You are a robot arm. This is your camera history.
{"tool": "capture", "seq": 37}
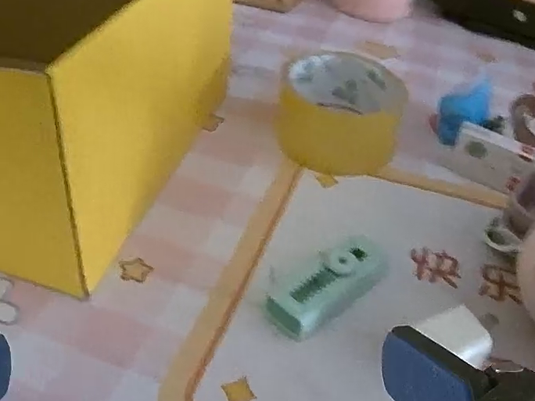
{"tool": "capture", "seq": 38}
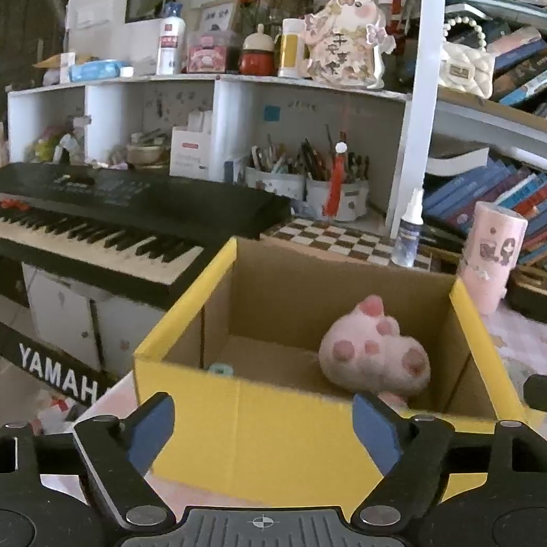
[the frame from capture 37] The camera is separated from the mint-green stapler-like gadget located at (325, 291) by 254 mm.
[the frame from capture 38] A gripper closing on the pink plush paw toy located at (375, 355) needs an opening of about 99 mm.
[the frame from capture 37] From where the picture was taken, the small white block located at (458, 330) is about 220 mm away.
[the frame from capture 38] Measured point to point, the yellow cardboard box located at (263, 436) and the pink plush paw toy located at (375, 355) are 158 mm apart.
